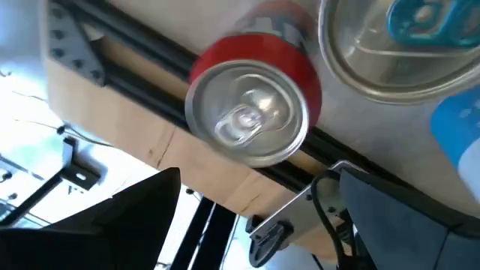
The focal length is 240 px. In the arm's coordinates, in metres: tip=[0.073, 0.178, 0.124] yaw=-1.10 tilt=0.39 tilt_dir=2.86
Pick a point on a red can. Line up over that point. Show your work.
Red can: pixel (255, 105)
Spot straight below the gripper: (270, 157)
Gap right in the image ≈ -0.009 m
Gap up in the image ≈ 0.027 m
Image right, in the arm's axes = (cos(yaw), sin(yaw)) = (cos(-1.10), sin(-1.10)) = (0.454, -0.891)
Image up, in the arm's axes = (-sin(yaw), cos(yaw)) = (0.891, 0.454)
Move = gap right × image right + gap up × image up = -0.009 × (0.454, -0.891) + 0.027 × (0.891, 0.454) = (0.020, 0.020) m
Goal = tip + move = (0.073, 0.178) + (0.020, 0.020) = (0.093, 0.198) m
Length of the move = √(0.020² + 0.020²) = 0.028 m
Lined up before moving (within 0.02 m)? 0.028 ≥ 0.02, so no
